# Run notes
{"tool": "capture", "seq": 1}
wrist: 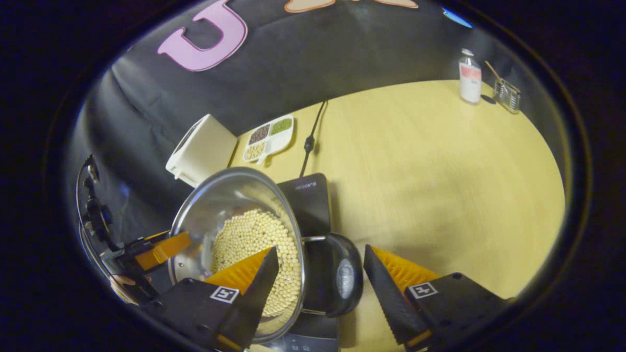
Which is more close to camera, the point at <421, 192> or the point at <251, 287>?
The point at <251, 287>
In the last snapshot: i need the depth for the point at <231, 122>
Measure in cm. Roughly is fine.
48 centimetres
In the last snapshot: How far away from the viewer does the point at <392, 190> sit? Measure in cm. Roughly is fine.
23 centimetres
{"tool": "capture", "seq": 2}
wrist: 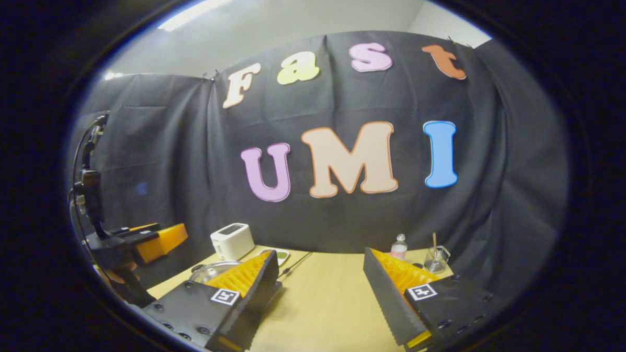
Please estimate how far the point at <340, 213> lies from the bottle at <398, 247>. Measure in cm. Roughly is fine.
29 centimetres
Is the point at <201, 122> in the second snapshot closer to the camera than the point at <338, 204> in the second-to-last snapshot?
No
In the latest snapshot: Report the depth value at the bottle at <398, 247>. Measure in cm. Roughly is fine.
49 centimetres
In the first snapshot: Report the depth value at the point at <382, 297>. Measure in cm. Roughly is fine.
8 centimetres
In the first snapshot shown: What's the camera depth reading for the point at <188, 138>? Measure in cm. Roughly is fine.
39 centimetres
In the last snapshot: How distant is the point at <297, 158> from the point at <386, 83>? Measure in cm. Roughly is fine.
54 centimetres
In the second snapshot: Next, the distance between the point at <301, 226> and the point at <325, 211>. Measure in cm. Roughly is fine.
15 centimetres
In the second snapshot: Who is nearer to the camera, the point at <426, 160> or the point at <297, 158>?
The point at <426, 160>
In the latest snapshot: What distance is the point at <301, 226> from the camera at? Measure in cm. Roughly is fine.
75 centimetres
